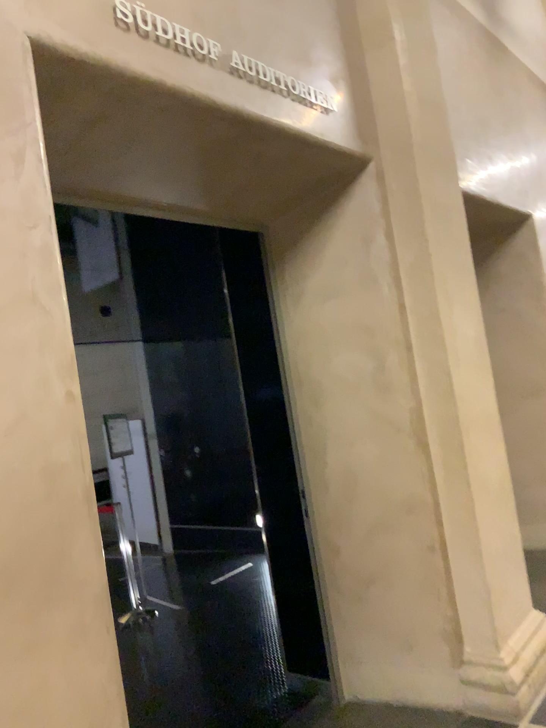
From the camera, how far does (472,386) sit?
118 inches

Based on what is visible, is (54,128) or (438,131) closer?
(54,128)

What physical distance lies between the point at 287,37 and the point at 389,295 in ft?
4.15

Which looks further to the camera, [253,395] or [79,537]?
[253,395]

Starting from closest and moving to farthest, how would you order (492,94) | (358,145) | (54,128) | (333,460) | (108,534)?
1. (108,534)
2. (54,128)
3. (358,145)
4. (333,460)
5. (492,94)

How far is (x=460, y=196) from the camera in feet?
12.6

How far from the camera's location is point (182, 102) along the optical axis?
2.08 meters

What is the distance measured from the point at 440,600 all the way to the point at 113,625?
6.25 feet

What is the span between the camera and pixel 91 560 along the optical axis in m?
1.53

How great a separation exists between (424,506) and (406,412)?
1.52 feet

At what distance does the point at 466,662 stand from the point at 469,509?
74 cm

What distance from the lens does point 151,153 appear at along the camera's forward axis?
88.9 inches

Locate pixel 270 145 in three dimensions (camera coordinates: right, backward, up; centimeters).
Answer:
(-1, -251, 88)

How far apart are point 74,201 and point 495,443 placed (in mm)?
2375

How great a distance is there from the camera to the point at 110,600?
159cm

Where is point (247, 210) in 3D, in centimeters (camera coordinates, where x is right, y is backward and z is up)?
(-12, -299, 72)

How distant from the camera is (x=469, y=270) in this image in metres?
3.28

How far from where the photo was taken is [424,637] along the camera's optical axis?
9.73ft

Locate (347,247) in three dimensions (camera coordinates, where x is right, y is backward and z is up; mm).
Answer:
(385, -3086, 556)

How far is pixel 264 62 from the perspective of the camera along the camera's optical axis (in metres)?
2.43

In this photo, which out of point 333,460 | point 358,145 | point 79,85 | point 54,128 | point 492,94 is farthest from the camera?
point 492,94

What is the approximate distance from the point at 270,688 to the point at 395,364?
1893mm

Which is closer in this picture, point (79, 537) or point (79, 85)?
point (79, 537)
